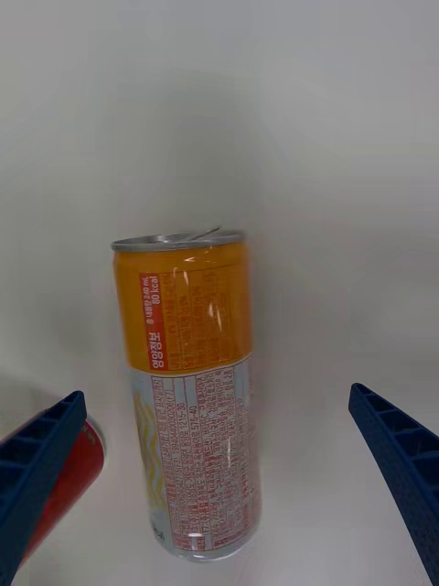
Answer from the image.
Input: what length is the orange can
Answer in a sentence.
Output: At its longest, the orange can measures roughly 14 cm.
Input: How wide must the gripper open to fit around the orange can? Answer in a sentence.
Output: The breadth of the orange can is about 5 cm.
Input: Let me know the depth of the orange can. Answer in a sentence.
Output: The distance between the lens and the orange can is 13 cm.
